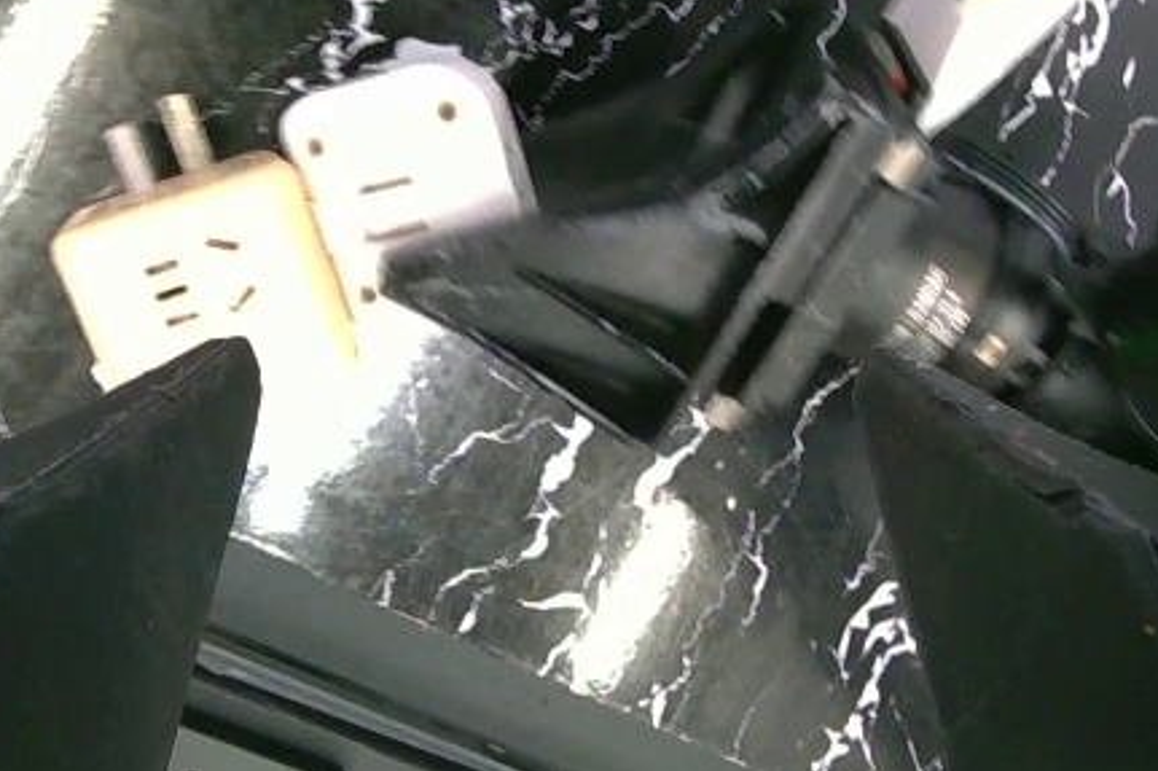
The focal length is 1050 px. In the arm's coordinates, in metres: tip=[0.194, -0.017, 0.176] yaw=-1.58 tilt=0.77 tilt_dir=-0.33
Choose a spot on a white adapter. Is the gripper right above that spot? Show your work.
White adapter: at (197, 256)
Where the gripper would land: (392, 221)
Error right in the image ≈ -0.053 m
Error up in the image ≈ 0.000 m
Image right, in the arm's axes = (cos(yaw), sin(yaw)) = (cos(-1.58), sin(-1.58)) = (-0.009, -1.000)
Image up, in the arm's axes = (-sin(yaw), cos(yaw)) = (1.000, -0.009)
Move = error right × image right + error up × image up = -0.053 × (-0.009, -1.000) + 0.000 × (1.000, -0.009) = (0.000, 0.053) m
Goal = tip + move = (0.194, -0.017) + (0.000, 0.053) = (0.194, 0.036) m
Length of the move = √(0.000² + 0.053²) = 0.053 m
Lined up (within 0.02 m)? 0.053 ≥ 0.02, so no
